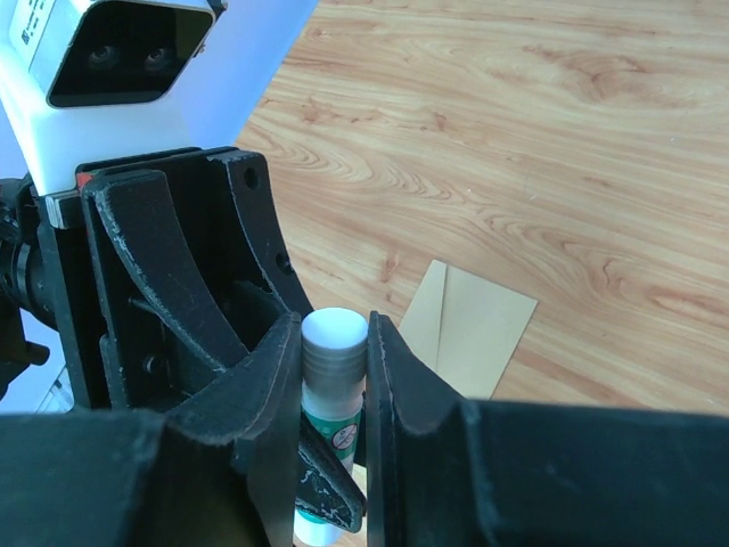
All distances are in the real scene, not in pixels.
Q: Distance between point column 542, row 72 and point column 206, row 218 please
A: Roughly 48.0 cm
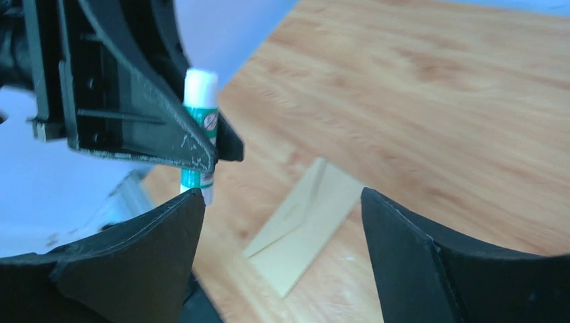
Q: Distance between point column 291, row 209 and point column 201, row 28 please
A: Roughly 49.6 cm
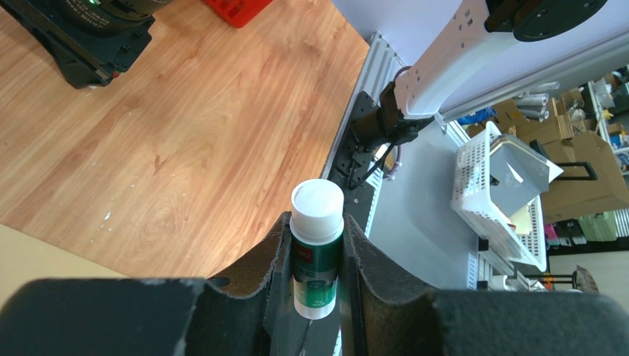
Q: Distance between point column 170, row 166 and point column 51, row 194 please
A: Roughly 11.1 cm
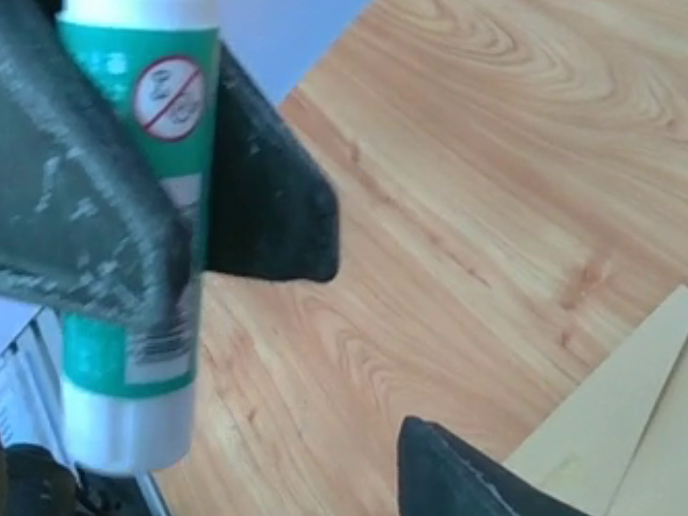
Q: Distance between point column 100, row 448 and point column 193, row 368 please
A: Roughly 1.7 cm
